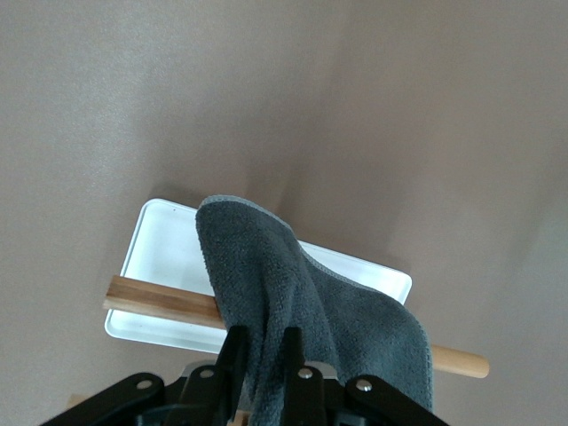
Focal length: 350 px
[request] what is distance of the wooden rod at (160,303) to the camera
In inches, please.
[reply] Maybe 6.2 inches.
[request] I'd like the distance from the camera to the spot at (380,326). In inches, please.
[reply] Estimated at 7.2 inches.
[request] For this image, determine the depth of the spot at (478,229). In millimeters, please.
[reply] About 335 millimeters from the camera.
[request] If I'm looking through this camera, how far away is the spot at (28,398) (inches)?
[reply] Approximately 9.6 inches.
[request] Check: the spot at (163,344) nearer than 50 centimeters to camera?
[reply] yes
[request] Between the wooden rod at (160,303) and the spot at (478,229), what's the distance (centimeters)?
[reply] Best guess: 30.5 centimeters.
